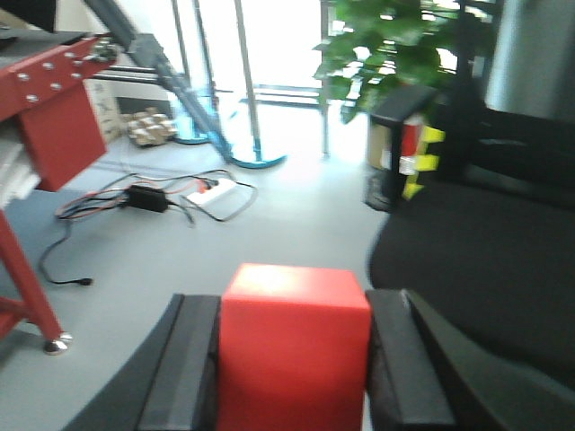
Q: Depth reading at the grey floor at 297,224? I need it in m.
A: 1.85 m
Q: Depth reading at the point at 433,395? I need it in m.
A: 0.08 m
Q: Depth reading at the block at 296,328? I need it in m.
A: 0.09 m
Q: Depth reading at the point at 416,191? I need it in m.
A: 1.08 m
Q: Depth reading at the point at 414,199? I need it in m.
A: 1.05 m
